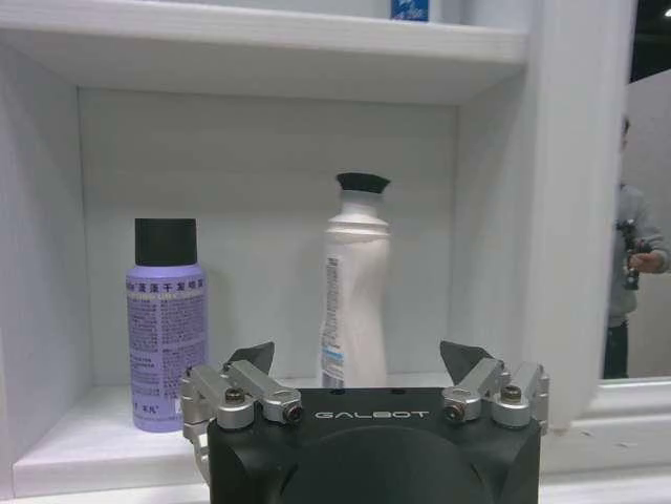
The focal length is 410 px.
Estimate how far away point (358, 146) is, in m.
0.302
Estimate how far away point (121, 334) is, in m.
0.292
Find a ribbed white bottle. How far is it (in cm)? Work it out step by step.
Position in the image: (355, 285)
Edges: (325, 279), (384, 281)
Apparent size = √((384 - 325)² + (281 - 279)²) = 59 px
True size ≈ 3.5 cm
Distance from the camera = focal length · true size / apparent size = 410 · 3.5 / 59 = 24.3 cm
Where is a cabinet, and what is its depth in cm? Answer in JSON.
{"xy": [263, 36], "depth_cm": 19.7}
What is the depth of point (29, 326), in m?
0.214
